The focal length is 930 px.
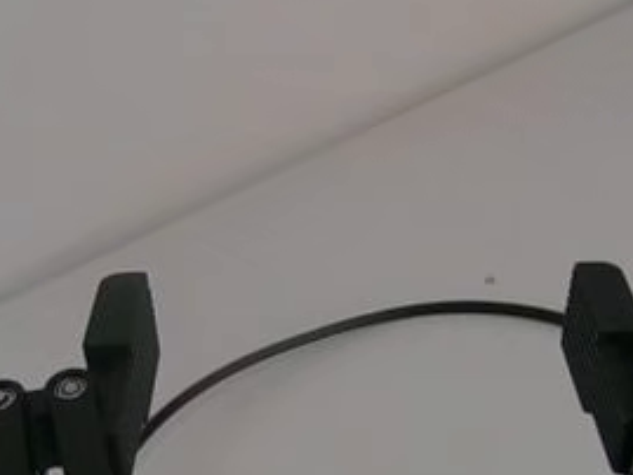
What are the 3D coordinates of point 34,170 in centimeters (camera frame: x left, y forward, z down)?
(15.2, 50.1, -3.6)

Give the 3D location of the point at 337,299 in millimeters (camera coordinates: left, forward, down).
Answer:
(-11, 472, 31)

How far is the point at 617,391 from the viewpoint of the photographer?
0.159m

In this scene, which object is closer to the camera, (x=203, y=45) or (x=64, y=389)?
(x=64, y=389)

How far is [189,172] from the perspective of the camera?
556mm

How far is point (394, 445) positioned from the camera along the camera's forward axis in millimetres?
389

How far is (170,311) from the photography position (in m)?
0.496

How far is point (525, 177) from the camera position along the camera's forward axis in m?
0.514

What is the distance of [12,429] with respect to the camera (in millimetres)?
151

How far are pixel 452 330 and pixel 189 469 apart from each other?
134mm

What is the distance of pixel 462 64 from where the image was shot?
0.630m

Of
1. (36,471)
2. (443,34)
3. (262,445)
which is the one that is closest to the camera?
(36,471)

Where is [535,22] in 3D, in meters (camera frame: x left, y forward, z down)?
(-0.152, 0.640, -0.150)

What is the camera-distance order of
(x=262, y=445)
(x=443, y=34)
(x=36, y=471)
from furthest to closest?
(x=443, y=34), (x=262, y=445), (x=36, y=471)

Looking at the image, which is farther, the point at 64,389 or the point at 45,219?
the point at 45,219

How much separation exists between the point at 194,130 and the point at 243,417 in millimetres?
197

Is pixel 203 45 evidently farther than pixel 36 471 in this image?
Yes

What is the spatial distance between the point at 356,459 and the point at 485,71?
33.8 cm

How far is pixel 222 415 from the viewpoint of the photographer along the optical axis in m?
0.427

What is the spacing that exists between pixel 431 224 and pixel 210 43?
0.168 meters

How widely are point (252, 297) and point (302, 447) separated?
0.111 meters

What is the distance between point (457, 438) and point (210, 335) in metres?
0.148

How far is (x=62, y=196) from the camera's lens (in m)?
0.515
